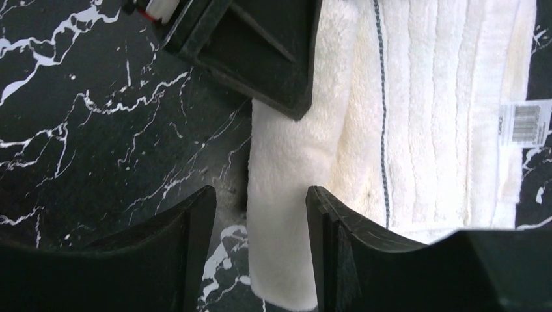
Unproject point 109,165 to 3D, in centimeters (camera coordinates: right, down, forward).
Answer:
(-12.3, 0.5, 20.6)

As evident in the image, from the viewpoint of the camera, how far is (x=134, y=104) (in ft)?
0.658

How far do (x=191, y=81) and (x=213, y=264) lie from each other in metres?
0.134

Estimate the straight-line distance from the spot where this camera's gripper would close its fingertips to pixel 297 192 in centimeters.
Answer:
2.5

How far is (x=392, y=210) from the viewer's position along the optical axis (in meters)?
0.190

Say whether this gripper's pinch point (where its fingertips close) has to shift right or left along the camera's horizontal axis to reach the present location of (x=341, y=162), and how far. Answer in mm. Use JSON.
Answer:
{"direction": "right", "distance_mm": 50}

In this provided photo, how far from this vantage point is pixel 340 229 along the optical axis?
0.086 metres

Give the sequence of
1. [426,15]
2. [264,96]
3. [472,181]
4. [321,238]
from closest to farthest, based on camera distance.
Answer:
[321,238] → [264,96] → [426,15] → [472,181]

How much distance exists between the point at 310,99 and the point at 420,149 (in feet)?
0.296

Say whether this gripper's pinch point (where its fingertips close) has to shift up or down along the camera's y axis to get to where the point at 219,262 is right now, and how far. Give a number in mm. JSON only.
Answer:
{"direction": "down", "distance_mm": 60}

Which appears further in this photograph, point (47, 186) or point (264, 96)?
point (47, 186)

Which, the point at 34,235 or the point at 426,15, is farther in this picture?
the point at 34,235

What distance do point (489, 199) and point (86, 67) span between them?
0.972ft

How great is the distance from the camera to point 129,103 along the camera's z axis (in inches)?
7.90

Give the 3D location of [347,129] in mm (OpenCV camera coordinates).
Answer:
(45, -19, 179)

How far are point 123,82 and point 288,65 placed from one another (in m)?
0.134

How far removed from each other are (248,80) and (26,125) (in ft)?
0.631

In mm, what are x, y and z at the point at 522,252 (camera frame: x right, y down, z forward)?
(29, 11, 33)

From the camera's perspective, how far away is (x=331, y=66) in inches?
5.88

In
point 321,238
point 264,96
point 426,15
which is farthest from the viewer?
point 426,15

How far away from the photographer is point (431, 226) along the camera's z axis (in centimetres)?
19.2

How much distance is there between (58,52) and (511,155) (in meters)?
0.324

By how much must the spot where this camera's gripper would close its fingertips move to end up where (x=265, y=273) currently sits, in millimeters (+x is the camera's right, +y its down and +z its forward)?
(1, 55, 27)

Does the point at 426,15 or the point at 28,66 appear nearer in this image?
the point at 426,15

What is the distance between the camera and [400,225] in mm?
191

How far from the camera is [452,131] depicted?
18.6 centimetres

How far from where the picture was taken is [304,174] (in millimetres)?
161
